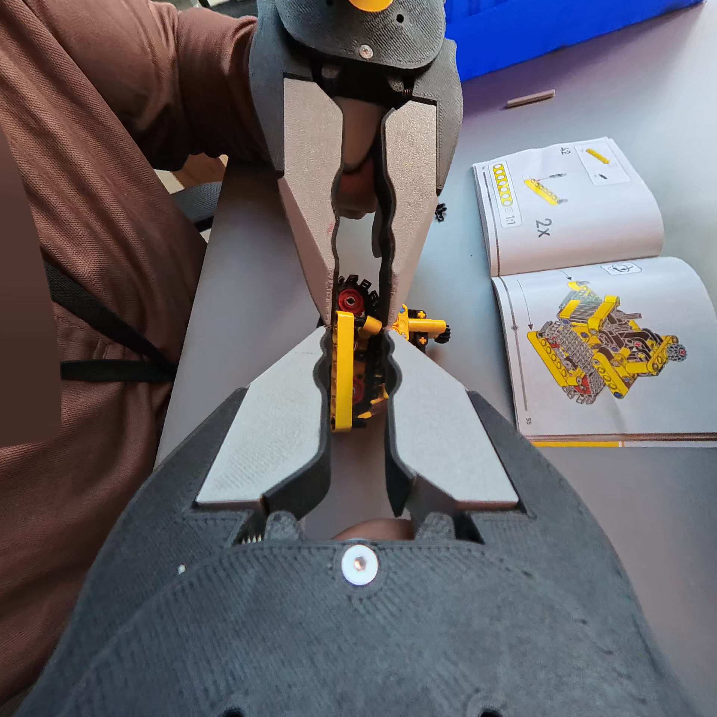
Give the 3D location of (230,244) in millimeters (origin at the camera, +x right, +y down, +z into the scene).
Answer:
(-134, -120, 315)

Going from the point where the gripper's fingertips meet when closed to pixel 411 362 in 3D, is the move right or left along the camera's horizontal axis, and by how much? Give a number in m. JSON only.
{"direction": "right", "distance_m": 0.020}

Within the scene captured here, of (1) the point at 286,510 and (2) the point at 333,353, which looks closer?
(1) the point at 286,510

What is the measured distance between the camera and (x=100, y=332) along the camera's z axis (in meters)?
0.218

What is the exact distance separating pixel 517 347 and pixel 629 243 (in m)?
0.105

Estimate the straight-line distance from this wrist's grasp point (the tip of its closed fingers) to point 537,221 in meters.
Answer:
0.163

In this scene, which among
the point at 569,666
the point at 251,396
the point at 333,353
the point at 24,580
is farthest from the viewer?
the point at 24,580

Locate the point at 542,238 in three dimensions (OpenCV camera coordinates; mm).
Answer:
(128, -83, 208)

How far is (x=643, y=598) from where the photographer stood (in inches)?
5.43

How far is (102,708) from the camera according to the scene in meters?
0.036

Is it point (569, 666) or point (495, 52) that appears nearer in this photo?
point (569, 666)

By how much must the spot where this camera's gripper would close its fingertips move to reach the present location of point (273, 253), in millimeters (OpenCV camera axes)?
(-83, -88, 140)

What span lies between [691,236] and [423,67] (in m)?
0.202

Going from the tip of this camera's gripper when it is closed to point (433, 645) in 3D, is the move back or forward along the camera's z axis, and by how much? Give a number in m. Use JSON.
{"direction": "back", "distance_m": 0.111}

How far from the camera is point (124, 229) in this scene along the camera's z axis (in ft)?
0.751

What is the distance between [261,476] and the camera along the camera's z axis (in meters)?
0.068

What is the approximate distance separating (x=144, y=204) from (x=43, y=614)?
0.957 feet

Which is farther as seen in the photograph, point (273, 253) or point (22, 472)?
point (273, 253)

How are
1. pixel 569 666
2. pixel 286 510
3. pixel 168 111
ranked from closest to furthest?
pixel 569 666
pixel 286 510
pixel 168 111

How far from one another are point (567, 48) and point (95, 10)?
1.344 feet

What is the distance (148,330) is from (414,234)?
23.7 centimetres

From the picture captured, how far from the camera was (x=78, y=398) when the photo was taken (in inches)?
7.78

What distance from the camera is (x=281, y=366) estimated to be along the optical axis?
0.105 metres

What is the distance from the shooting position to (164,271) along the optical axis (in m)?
0.270

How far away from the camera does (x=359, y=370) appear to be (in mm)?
152

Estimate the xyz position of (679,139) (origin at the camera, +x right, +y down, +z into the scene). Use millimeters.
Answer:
(238, -163, 223)

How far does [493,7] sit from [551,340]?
1.000 ft
